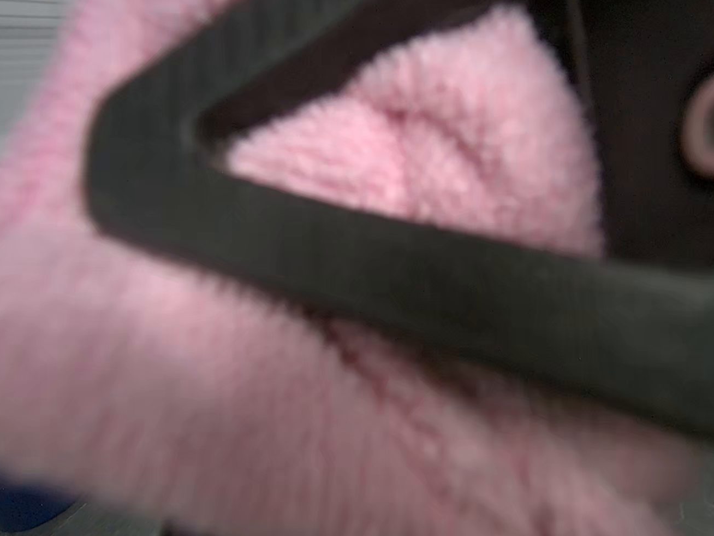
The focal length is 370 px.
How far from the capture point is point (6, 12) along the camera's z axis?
1.500 feet

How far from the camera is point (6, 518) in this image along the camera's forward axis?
0.259 m

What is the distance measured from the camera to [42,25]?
476 mm

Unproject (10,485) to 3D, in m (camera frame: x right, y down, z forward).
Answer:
(-0.218, 0.129, 0.248)

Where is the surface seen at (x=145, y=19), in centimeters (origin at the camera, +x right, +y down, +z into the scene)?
(-2.7, -3.0, 5.0)

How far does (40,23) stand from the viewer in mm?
475

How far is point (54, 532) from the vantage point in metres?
0.266

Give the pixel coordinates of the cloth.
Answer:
(149,369)

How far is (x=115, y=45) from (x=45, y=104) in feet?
0.039

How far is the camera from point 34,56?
0.482 meters

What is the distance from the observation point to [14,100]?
488mm

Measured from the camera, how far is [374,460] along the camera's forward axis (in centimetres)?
4.9
